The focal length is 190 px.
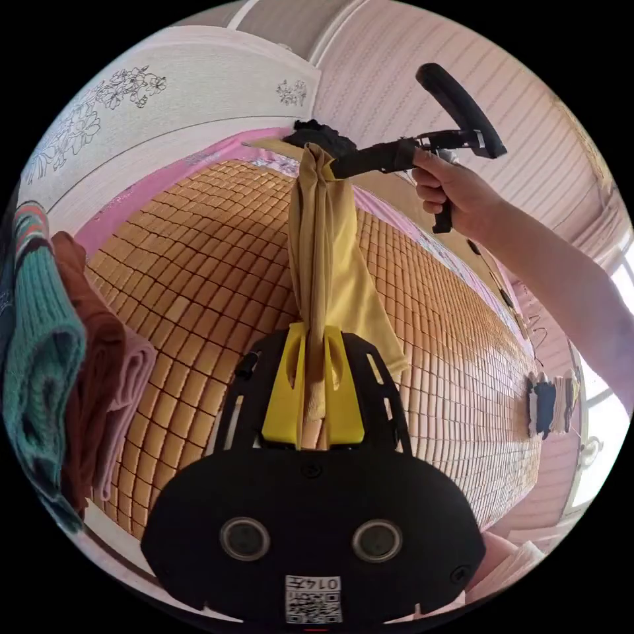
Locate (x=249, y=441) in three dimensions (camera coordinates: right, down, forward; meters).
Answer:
(-0.025, 0.043, 0.056)

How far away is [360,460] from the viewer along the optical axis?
0.155 feet

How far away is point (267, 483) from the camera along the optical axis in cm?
4.1

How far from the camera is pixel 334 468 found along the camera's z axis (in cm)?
4.5

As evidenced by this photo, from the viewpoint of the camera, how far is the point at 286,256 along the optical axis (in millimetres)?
336

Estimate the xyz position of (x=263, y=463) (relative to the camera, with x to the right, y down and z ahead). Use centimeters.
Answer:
(-1.7, 4.3, 4.6)

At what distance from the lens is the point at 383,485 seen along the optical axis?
0.131 feet

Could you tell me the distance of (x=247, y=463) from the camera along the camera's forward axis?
0.045m

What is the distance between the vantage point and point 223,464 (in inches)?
1.72

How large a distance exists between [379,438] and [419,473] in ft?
0.066

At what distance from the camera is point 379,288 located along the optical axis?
0.397 metres

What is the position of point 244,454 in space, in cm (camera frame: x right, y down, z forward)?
(-2.4, 4.2, 4.8)

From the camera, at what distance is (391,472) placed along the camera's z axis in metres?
0.043
